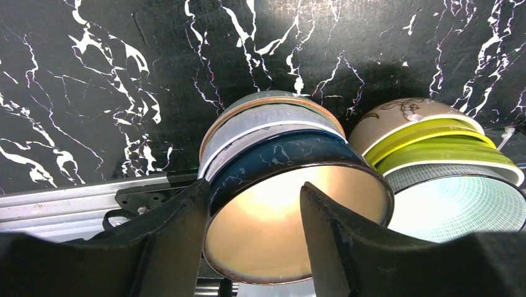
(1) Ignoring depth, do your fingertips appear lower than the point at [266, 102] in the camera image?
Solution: yes
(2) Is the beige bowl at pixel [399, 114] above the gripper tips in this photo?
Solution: yes
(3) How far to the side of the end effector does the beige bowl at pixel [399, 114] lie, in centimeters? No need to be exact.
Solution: 12 centimetres to the right
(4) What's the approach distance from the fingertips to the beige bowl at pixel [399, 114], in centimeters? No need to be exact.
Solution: 8 centimetres
